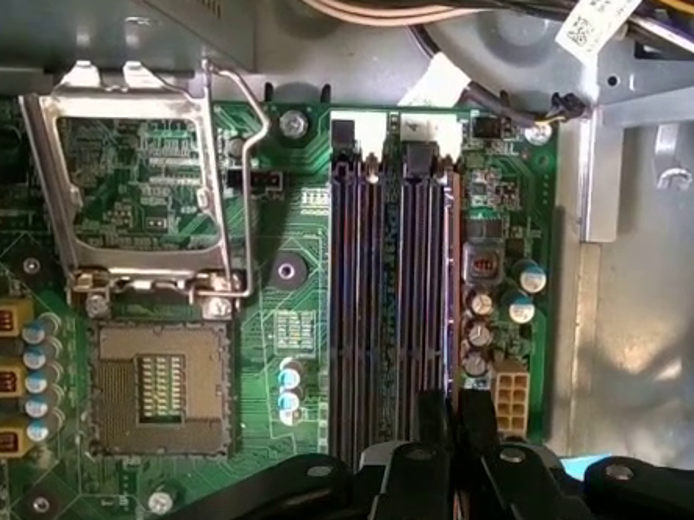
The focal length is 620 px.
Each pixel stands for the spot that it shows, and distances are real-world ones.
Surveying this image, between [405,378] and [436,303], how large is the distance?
25 mm

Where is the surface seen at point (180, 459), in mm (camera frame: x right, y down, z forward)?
(-51, 61, 199)

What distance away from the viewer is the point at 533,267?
0.578ft

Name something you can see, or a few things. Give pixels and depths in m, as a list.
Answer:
- open CPU socket (152, 389): 0.195 m
- ram (454, 311): 0.176 m

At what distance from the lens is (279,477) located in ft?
0.347

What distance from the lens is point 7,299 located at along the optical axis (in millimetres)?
190

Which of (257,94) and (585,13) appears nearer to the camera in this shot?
(585,13)

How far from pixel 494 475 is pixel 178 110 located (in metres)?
0.113

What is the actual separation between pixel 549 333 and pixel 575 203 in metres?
0.043

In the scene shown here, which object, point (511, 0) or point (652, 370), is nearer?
point (511, 0)

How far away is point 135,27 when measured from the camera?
0.116 metres

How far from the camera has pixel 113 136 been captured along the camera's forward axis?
0.182m

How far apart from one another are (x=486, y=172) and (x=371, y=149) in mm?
38

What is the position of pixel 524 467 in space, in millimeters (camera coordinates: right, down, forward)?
(32, 37, 111)

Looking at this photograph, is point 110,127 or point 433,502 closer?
point 433,502

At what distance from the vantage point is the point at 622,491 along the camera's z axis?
9.7 centimetres

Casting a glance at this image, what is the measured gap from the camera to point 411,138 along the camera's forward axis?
0.582ft

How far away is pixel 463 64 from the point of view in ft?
0.604
